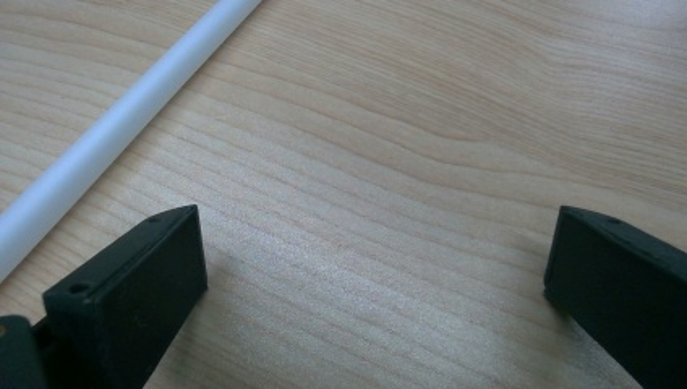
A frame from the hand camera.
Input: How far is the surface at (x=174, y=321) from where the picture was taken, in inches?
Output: 2.8 inches.
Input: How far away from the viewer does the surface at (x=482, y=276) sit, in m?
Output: 0.096 meters.
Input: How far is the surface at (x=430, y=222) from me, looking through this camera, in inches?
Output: 4.1 inches.
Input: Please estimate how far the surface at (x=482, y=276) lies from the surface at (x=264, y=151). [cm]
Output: 7.6 centimeters.
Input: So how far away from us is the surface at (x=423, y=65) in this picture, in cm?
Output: 13.1 centimeters.
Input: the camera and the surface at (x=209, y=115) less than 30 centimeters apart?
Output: Yep.
